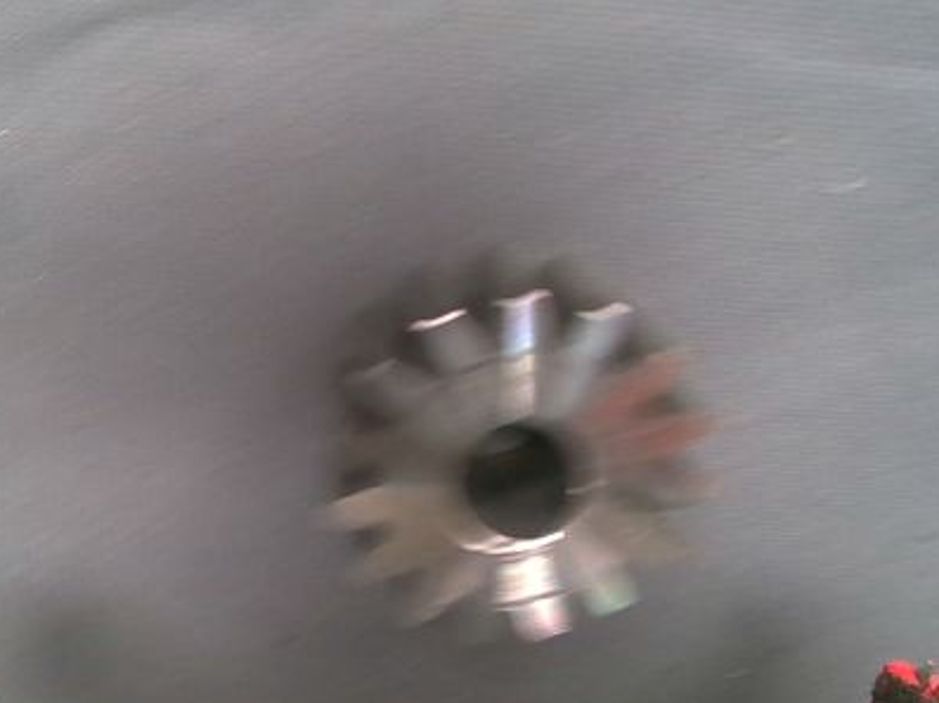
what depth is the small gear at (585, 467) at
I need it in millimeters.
Around 114mm.

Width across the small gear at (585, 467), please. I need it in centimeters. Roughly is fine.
Looks like 4cm.

